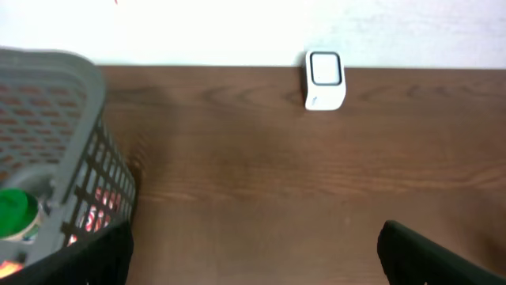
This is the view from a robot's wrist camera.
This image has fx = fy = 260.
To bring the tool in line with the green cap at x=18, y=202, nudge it left.
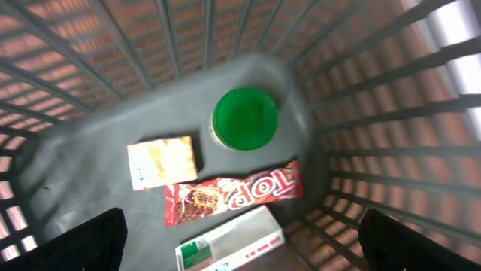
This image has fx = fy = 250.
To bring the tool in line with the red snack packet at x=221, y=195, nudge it left.
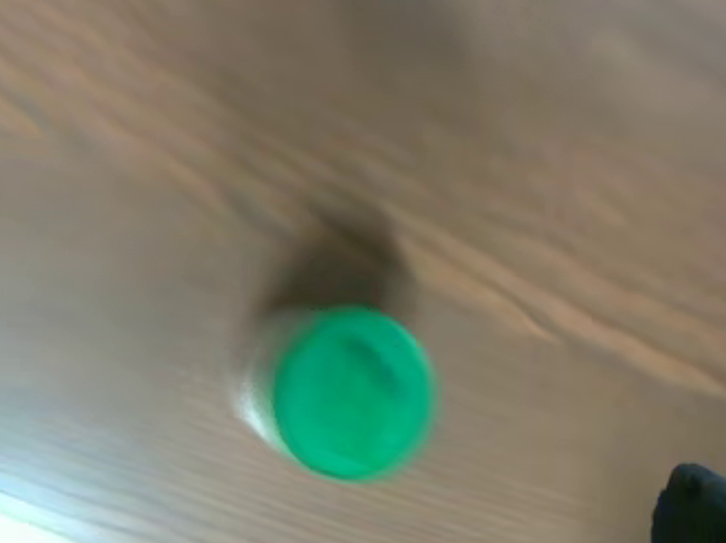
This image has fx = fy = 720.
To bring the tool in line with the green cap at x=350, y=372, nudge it right.
